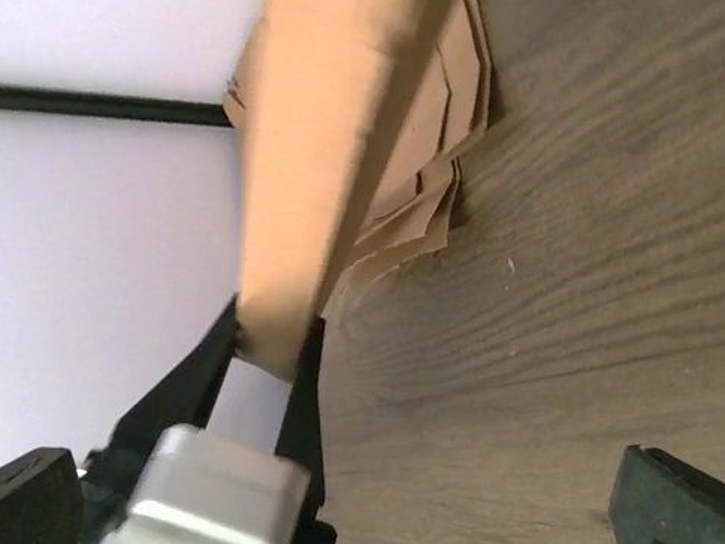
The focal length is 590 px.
<question>Give an estimate of the distance between the spot at pixel <664, 428> and the box near <325, 106>.
A. 28.5 cm
B. 18.0 cm</question>
<answer>A. 28.5 cm</answer>
<question>In terms of depth, which comes first from the camera: the box near <325, 106> or the spot at pixel <393, 532>?
A. the spot at pixel <393, 532>
B. the box near <325, 106></question>
<answer>B. the box near <325, 106></answer>
<question>How far does the spot at pixel <20, 206> lie from the point of view of this shot?
A. 81.8 cm
B. 174.6 cm
C. 38.3 cm
D. 372.7 cm</question>
<answer>A. 81.8 cm</answer>
